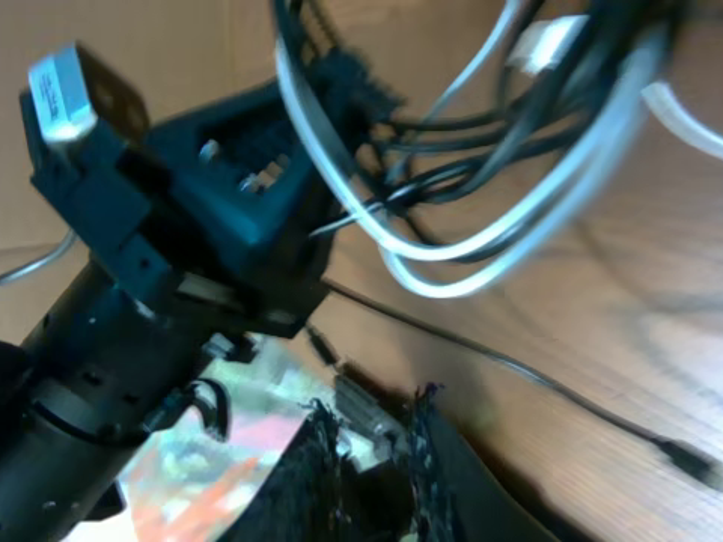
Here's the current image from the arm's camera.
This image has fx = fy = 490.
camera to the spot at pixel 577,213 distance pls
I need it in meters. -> 0.312 m.
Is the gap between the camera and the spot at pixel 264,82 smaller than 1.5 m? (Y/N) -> Y.
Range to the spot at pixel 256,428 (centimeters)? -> 100.6 cm.
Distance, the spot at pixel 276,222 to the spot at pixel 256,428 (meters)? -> 0.943 m.
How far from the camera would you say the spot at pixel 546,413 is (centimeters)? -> 36.0 cm.
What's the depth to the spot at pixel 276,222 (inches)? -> 5.8 in.
